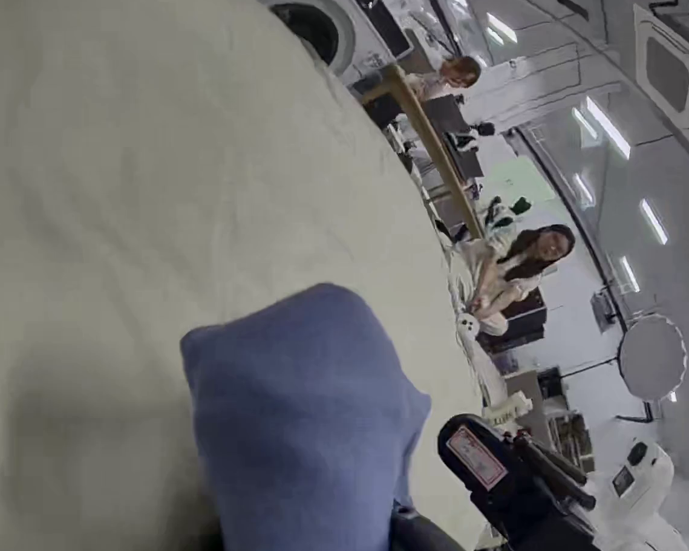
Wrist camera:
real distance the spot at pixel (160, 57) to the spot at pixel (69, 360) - 34.6 cm
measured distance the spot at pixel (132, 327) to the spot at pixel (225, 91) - 35.9 cm
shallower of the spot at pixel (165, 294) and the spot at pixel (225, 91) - the spot at pixel (165, 294)
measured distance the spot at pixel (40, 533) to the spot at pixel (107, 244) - 16.8 cm
